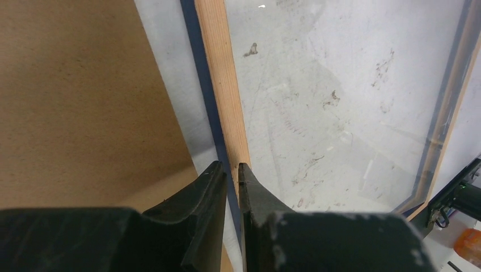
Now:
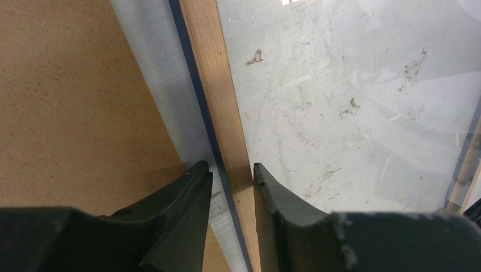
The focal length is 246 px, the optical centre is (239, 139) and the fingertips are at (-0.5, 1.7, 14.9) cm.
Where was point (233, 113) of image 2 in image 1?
[235, 98]
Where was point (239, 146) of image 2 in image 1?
[240, 131]
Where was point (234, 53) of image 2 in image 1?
[233, 45]
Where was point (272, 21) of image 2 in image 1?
[266, 18]
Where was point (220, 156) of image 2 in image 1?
[222, 137]
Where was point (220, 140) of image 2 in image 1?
[223, 123]
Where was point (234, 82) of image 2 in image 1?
[236, 70]
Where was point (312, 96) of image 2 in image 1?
[299, 87]
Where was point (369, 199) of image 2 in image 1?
[349, 187]
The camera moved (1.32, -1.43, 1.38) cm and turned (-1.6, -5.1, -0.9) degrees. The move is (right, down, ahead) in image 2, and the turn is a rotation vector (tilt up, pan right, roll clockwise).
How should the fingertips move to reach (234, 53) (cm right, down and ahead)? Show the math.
Same point in image 1: (233, 45)
Lens distortion: small
Corrected for the turn = (233, 45) rotated by (1.6, 5.1, 0.9) degrees = (257, 37)
Disparity in x = 257 - 234 = 23 px
Pixels from centre = 257 - 239 = 18 px
Depth = (focal length * move right - pixels from centre * move ahead) / disparity = (246 * 1.32 - 18 * 1.38) / 23 = (324.72 - 24.84) / 23 = 299.88 / 23 = 13.0 cm
Right of the camera = (x - centre x) * depth / focal length = (234 - 239) * 13.0 / 246 = -0.3 cm
Down from the camera = (y - centre y) * depth / focal length = (53 - 139) * 13.0 / 246 = -4.5 cm
Offset = (right, down, depth) - fingertips = (-0.3, -4.5, 13.0) - (-0.5, 1.7, 14.9) = (0.2, -6.2, -1.9) cm
Between the fingers? no
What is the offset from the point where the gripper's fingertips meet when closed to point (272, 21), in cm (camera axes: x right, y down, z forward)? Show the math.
Same point in image 1: (266, 18)
Lens distortion: small
Corrected for the turn = (266, 18) rotated by (1.6, 5.1, 0.9) degrees = (291, 8)
Disparity in x = 291 - 272 = 19 px
Pixels from centre = 291 - 239 = 52 px
Depth = (focal length * move right - pixels from centre * move ahead) / disparity = (246 * 1.32 - 52 * 1.38) / 19 = (324.72 - 71.76) / 19 = 252.96 / 19 = 13.3 cm
Right of the camera = (x - centre x) * depth / focal length = (272 - 239) * 13.3 / 246 = 1.8 cm
Down from the camera = (y - centre y) * depth / focal length = (21 - 139) * 13.3 / 246 = -6.4 cm
Offset = (right, down, depth) - fingertips = (1.8, -6.4, 13.3) - (-0.5, 1.7, 14.9) = (2.3, -8.1, -1.6) cm
Between the fingers? no
